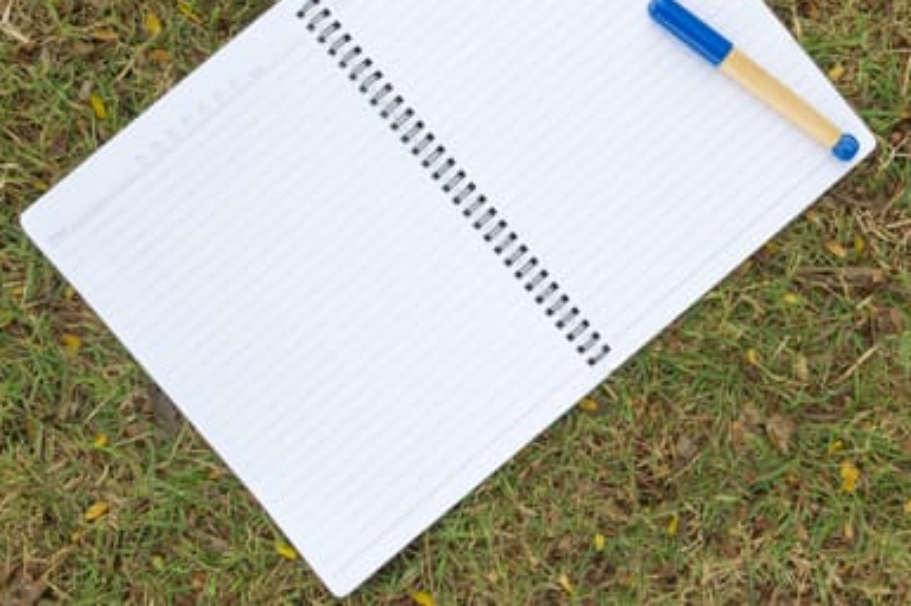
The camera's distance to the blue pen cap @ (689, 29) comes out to 76.7 centimetres.
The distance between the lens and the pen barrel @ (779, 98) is 77.1 centimetres.
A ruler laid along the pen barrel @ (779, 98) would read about 5.9 centimetres.
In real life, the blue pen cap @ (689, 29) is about 4.0 centimetres long.
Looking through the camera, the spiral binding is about 77.8 centimetres away.
